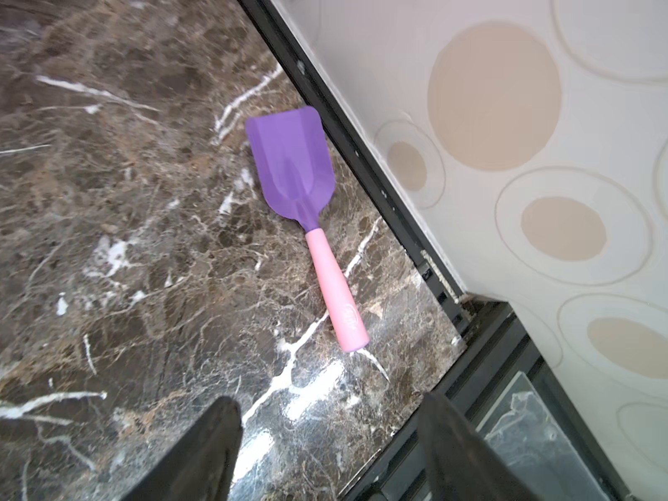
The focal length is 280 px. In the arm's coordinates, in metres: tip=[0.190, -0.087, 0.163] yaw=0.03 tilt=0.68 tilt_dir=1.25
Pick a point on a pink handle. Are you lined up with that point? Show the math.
Pink handle: pixel (346, 320)
Where the gripper would land if it went straight down: (283, 343)
Offset right in the picture ≈ 0.048 m
Offset up in the picture ≈ 0.019 m
Picture right, in the arm's axes = (cos(yaw), sin(yaw)) = (cos(0.03), sin(0.03)) = (1.000, 0.030)
Picture up, in the arm's axes = (-sin(yaw), cos(yaw)) = (-0.030, 1.000)
Move = offset right × picture right + offset up × picture up = 0.048 × (1.000, 0.030) + 0.019 × (-0.030, 1.000) = (0.047, 0.020) m
Target = tip + move = (0.190, -0.087) + (0.047, 0.020) = (0.237, -0.067) m
Length of the move = √(0.047² + 0.020²) = 0.051 m
Lined up (within 0.02 m)? 0.051 ≥ 0.02, so no
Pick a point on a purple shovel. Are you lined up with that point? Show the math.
Purple shovel: pixel (285, 136)
Where the gripper would land if it went straight down: (283, 343)
Offset right in the picture ≈ -0.007 m
Offset up in the picture ≈ 0.162 m
Picture right, in the arm's axes = (cos(yaw), sin(yaw)) = (cos(0.03), sin(0.03)) = (1.000, 0.030)
Picture up, in the arm's axes = (-sin(yaw), cos(yaw)) = (-0.030, 1.000)
Move = offset right × picture right + offset up × picture up = -0.007 × (1.000, 0.030) + 0.162 × (-0.030, 1.000) = (-0.012, 0.162) m
Target = tip + move = (0.190, -0.087) + (-0.012, 0.162) = (0.178, 0.075) m
Length of the move = √((-0.012)² + 0.162²) = 0.162 m
Lined up (within 0.02 m)? 0.162 ≥ 0.02, so no
